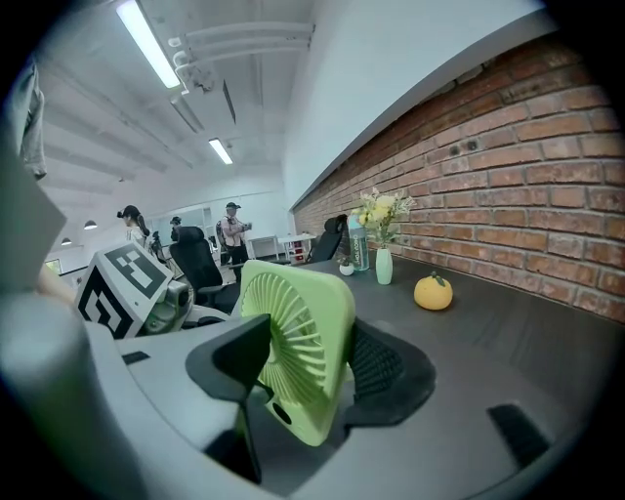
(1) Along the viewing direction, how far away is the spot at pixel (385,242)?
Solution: 47.2 cm
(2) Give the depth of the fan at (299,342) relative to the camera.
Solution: 9.0 cm
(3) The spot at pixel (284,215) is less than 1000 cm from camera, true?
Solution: yes
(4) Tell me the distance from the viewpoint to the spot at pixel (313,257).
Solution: 144.9 cm
